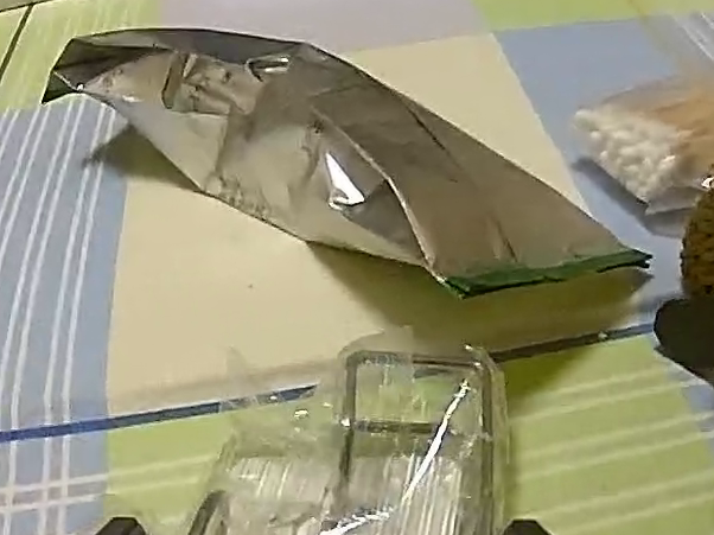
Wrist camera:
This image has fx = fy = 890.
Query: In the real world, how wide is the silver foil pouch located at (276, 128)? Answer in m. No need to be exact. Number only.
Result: 0.05
